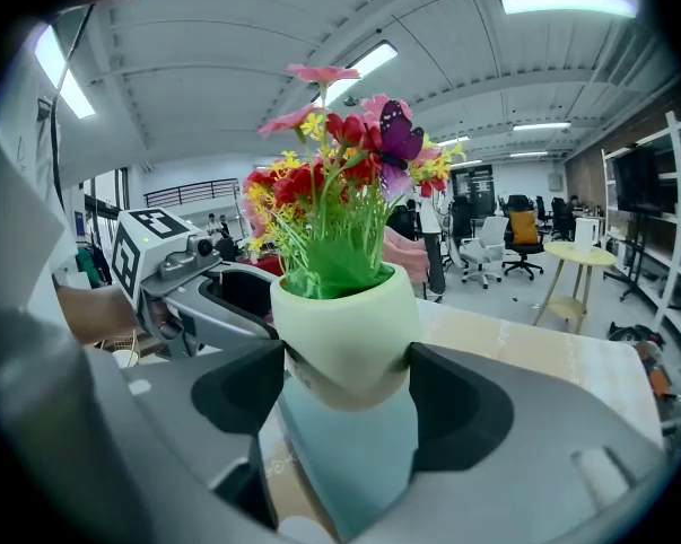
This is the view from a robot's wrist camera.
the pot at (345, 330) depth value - 7 cm
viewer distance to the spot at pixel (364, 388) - 8 cm
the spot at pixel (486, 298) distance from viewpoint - 158 cm
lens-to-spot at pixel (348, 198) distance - 8 cm
